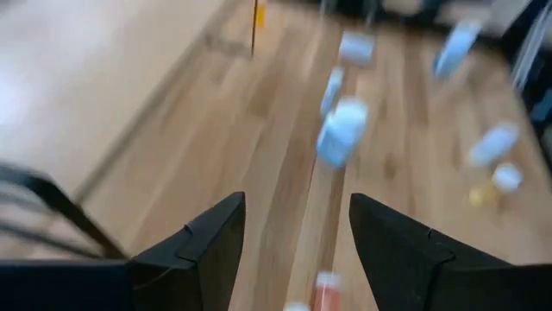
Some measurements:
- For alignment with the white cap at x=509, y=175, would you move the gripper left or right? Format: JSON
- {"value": "right"}
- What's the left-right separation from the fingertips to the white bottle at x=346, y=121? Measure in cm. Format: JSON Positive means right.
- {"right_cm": 7.2}
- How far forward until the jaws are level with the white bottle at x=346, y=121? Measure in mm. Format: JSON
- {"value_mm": 240}
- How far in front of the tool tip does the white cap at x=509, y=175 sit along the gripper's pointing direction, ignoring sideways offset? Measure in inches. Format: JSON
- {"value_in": 8.7}
